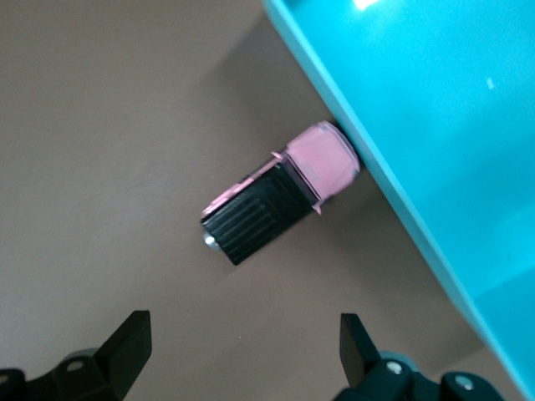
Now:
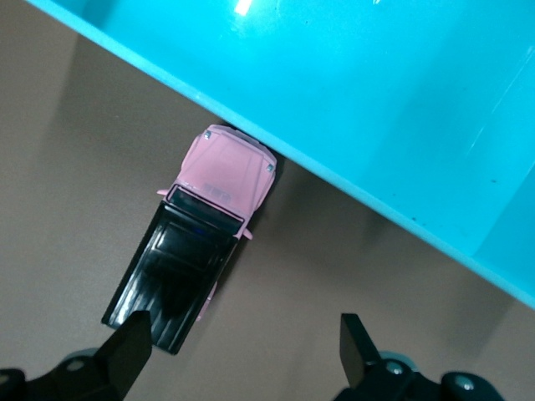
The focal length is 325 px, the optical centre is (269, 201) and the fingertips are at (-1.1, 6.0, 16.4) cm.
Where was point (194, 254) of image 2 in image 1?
[282, 206]
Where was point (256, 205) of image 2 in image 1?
[333, 192]
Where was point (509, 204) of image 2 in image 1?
[512, 278]
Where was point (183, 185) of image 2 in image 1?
[291, 155]
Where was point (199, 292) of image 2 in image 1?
[271, 232]
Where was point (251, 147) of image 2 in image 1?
[347, 150]
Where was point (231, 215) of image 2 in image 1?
[313, 192]
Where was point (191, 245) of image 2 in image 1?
[283, 199]
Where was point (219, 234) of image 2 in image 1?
[303, 200]
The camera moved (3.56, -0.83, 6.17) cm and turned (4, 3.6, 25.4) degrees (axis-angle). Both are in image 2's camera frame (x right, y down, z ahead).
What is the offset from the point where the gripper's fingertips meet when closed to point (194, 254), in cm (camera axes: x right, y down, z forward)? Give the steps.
Same point in image 1: (282, 206)
Lens distortion: small
Without the rotation = (282, 206) rotated by (-4, -3.6, -25.4) degrees = (268, 226)
Shift in x = 268 - 194 = 74 px
Pixels from centre = 268 - 269 = -1 px
Depth = (focal length * move right - pixels from centre * move ahead) / shift = (325 * 3.56 - (-1) * 6.17) / 74 = (1157 - (-6.17)) / 74 = 1163.17 / 74 = 15.7 cm
Right of the camera = (x - centre x) * depth / focal length = (194 - 269) * 15.7 / 325 = -3.6 cm
Down from the camera = (y - centre y) * depth / focal length = (254 - 201) * 15.7 / 325 = 2.6 cm
Offset = (right, down, depth) - fingertips = (-3.6, 2.6, 15.7) - (-1.1, 6.0, 16.4) = (-2.5, -3.4, -0.7) cm
Between the fingers? no
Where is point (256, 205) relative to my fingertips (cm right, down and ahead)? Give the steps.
Same point in image 1: (333, 192)
Lens distortion: small
Without the rotation = (333, 192) rotated by (-4, -3.6, -25.4) degrees = (308, 192)
Shift in x = 308 - 256 = 52 px
Pixels from centre = 308 - 269 = 39 px
Depth = (focal length * move right - pixels from centre * move ahead) / shift = (325 * 3.56 - 39 * 6.17) / 52 = (1157 - 240.63) / 52 = 916.37 / 52 = 17.6 cm
Right of the camera = (x - centre x) * depth / focal length = (256 - 269) * 17.6 / 325 = -0.7 cm
Down from the camera = (y - centre y) * depth / focal length = (205 - 201) * 17.6 / 325 = 0.2 cm
Offset = (right, down, depth) - fingertips = (-0.7, 0.2, 17.6) - (-1.1, 6.0, 16.4) = (0.4, -5.8, 1.2) cm
Between the fingers? no
